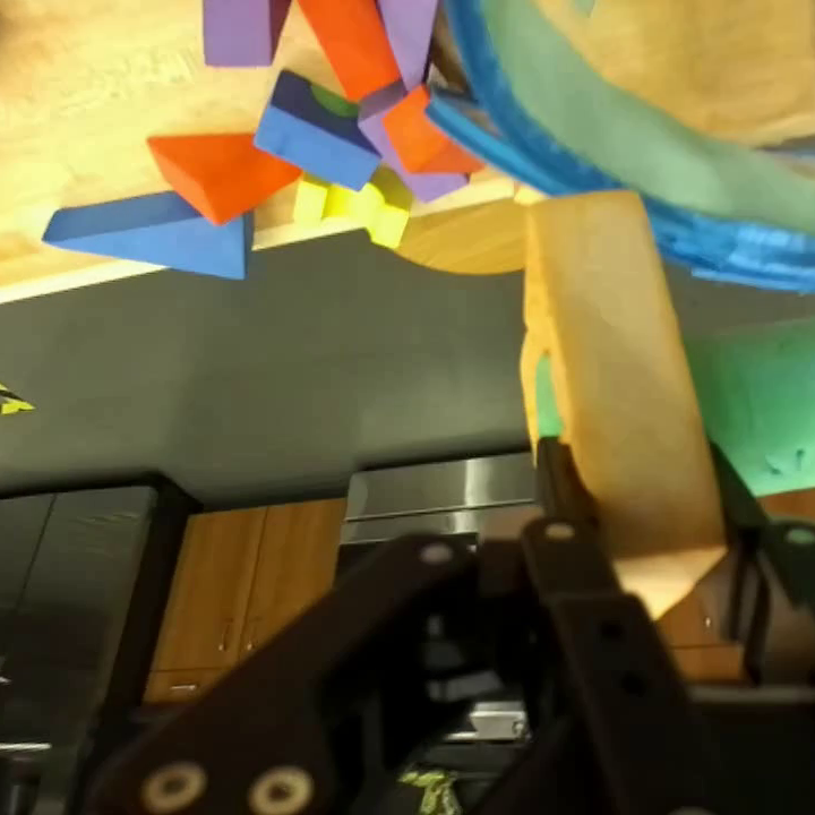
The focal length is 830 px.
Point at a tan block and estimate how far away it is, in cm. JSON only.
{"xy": [616, 339], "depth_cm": 16.2}
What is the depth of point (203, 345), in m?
2.289
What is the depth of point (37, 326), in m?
2.248
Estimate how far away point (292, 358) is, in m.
2.309
